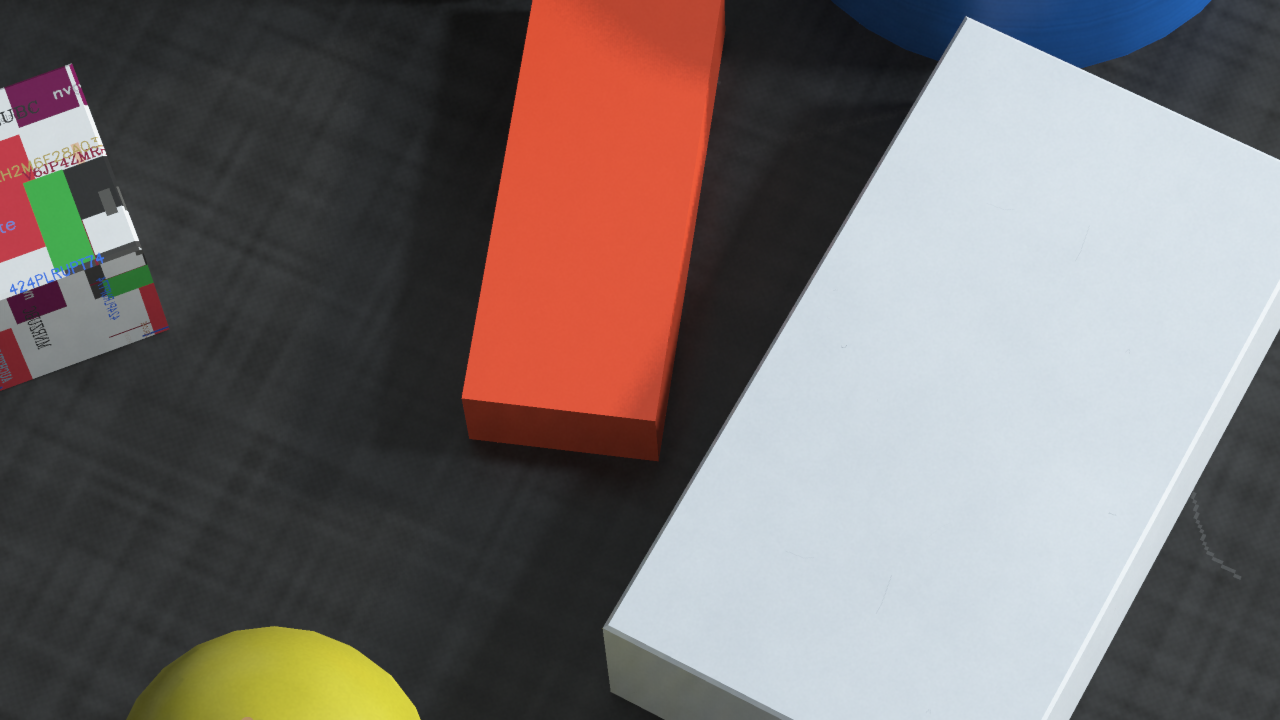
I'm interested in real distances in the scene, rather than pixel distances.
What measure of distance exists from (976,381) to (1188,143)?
0.07m

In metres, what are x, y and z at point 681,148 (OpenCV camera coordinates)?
(0.009, -0.044, 0.824)

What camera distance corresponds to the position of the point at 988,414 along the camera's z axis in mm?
778

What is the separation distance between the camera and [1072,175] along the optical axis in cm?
79.9

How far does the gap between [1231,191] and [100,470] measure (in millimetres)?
238

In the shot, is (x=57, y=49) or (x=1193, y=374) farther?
(x=57, y=49)

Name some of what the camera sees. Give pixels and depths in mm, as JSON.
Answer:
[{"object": "block", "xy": [594, 226], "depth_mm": 817}]

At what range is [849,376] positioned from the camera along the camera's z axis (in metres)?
0.78

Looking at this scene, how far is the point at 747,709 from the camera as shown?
75.9 cm

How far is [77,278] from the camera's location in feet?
2.62

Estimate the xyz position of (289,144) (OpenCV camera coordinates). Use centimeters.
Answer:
(-7.5, -4.6, 85.1)

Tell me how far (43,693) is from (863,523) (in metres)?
0.17

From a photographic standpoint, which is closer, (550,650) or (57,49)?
(550,650)

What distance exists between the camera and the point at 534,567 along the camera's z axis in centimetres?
80.8

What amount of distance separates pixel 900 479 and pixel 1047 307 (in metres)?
0.05

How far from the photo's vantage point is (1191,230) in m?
0.79

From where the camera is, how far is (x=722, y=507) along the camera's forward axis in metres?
0.77
